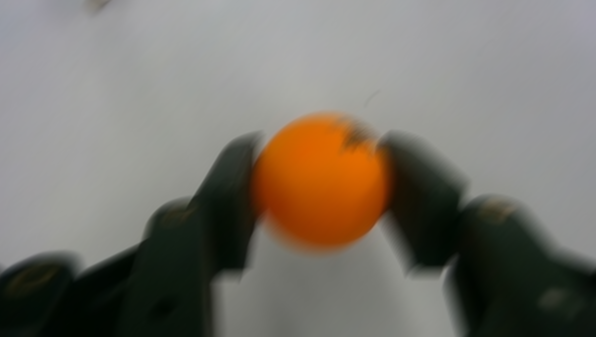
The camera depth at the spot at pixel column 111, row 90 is 0.19 meters.
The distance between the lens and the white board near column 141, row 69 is 0.19 meters.
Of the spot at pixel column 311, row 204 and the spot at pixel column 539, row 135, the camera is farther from the spot at pixel column 539, row 135.
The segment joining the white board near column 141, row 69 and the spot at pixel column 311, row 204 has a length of 0.16 meters.
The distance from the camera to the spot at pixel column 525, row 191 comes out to 0.15 meters.
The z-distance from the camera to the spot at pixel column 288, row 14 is 0.18 meters.
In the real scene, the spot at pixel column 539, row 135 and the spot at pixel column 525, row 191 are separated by 0.03 meters, point to point.
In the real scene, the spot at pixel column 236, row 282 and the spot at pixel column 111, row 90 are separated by 0.14 meters, point to point.
